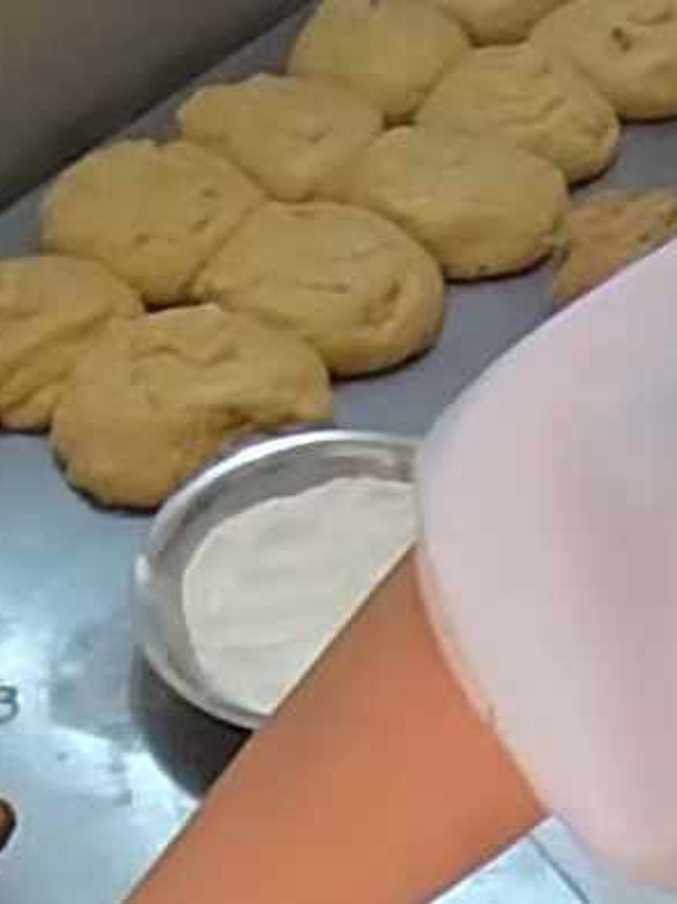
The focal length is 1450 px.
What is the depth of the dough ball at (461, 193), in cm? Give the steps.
Edge pixels: (355, 203), (569, 203)
Physical size ≈ 14.6 cm
Size in pixels = 569 - 355 = 214 px
Distance from the camera = focal length × physical size / size in pixels = 1450 × 14.6 / 214 = 98.9 cm
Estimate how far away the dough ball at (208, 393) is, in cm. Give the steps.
Edge pixels: (65, 476), (315, 351)
Physical size ≈ 16.3 cm
Size in pixels = √((315 - 65)² + (476 - 351)²) = 280 px
Distance from the camera = focal length × physical size / size in pixels = 1450 × 16.3 / 280 = 84.4 cm
